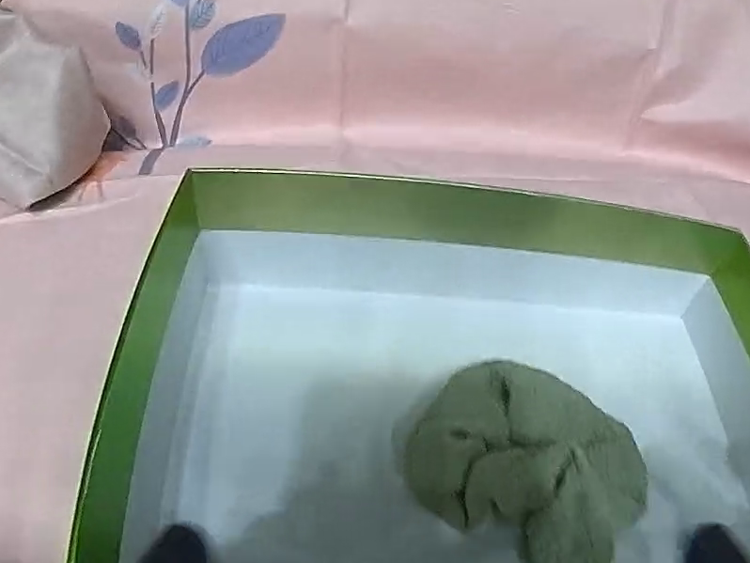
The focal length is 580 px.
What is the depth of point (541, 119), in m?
0.428
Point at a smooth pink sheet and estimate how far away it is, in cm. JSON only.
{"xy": [498, 34], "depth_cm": 36.7}
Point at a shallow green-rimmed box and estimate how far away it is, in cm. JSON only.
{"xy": [129, 354], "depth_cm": 16.6}
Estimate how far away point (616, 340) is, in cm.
29.8
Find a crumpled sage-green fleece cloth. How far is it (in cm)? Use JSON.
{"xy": [525, 472], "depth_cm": 20.8}
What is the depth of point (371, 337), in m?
0.268
